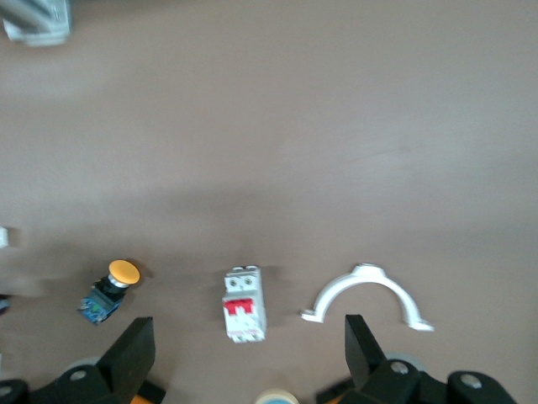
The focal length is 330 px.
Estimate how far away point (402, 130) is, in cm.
38.8
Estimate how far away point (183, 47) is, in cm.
39.4
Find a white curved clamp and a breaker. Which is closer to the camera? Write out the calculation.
White curved clamp: at (365, 273), depth ≈ 39.4 cm
Breaker: at (244, 306), depth ≈ 35.0 cm
Depths: 35.0 < 39.4
Answer: breaker
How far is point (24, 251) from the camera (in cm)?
42.8
